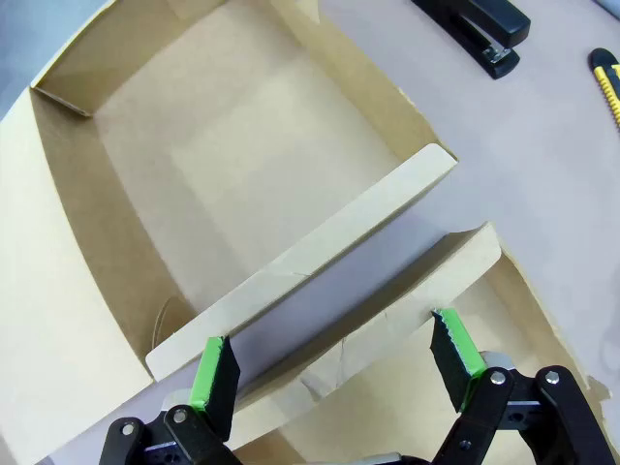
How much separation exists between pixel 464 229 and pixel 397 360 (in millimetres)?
101

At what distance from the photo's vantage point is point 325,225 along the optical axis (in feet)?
0.493

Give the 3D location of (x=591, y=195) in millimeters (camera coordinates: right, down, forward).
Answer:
(224, -34, 214)

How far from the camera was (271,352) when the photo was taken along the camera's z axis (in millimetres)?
236

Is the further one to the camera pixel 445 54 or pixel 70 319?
pixel 445 54

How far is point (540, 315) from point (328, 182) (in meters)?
0.158

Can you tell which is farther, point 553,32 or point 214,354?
point 553,32

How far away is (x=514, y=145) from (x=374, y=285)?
0.486 feet

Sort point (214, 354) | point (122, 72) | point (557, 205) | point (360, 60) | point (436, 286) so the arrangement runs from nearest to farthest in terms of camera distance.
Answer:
point (214, 354), point (436, 286), point (360, 60), point (557, 205), point (122, 72)

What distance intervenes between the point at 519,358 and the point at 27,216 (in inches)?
13.79

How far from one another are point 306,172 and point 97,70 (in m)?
0.195

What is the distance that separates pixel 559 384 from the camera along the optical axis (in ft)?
0.261

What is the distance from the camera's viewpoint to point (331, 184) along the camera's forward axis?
238mm

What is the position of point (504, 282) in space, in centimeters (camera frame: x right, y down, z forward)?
(11.5, 2.7, 18.5)

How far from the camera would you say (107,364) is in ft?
0.529

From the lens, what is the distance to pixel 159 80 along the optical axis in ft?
0.852

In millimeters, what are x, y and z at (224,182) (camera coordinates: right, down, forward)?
(-62, -40, 247)

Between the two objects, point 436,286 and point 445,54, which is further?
point 445,54

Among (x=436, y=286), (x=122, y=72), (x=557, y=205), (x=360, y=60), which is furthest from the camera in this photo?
(x=122, y=72)

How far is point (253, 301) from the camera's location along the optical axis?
0.150 meters

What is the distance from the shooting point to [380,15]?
242 millimetres

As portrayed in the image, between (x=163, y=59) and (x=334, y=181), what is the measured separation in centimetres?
18.7

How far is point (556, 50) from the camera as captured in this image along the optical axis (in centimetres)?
22.2
